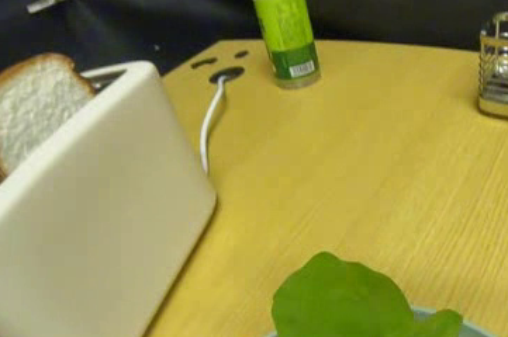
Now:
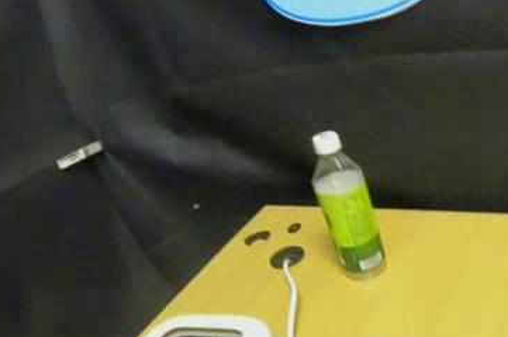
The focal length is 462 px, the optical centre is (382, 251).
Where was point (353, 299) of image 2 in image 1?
[278, 105]
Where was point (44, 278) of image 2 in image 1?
hidden
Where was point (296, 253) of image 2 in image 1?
[235, 72]
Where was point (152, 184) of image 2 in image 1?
[115, 26]
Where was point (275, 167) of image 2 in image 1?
[234, 7]
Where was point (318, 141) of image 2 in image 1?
out of view
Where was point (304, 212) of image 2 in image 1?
[254, 43]
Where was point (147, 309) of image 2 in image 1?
hidden
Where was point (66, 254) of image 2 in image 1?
hidden
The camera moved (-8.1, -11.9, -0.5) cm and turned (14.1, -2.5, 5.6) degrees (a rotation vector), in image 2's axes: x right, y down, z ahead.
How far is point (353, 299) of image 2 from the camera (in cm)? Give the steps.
Match in image 1: (278, 105)
Lens distortion: too large to triangulate
Depth by eye: about 58.1 cm
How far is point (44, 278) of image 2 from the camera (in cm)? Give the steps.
Match in image 1: hidden, so can't triangulate
Depth by eye: about 74.3 cm
